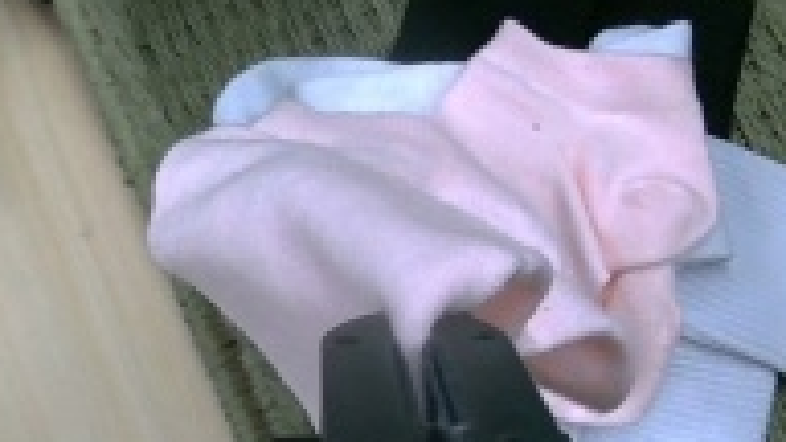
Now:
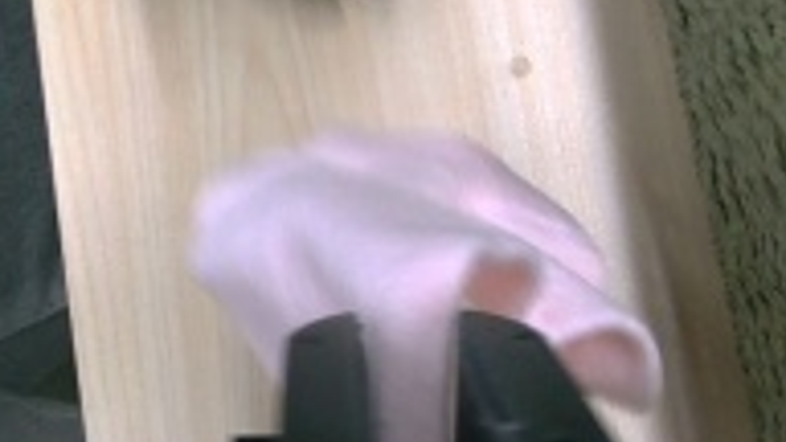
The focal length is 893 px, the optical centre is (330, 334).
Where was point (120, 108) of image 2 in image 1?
out of view
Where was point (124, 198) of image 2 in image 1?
out of view
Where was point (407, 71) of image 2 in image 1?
[7, 254]
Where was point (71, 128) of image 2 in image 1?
out of view
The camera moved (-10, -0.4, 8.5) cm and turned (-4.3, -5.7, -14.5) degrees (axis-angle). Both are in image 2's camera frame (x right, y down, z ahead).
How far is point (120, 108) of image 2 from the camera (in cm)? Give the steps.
Same point in image 1: out of view, so can't triangulate
Depth by eye ≈ 28.6 cm
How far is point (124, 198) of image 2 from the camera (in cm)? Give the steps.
Same point in image 1: out of view, so can't triangulate
Depth by eye ≈ 28.3 cm
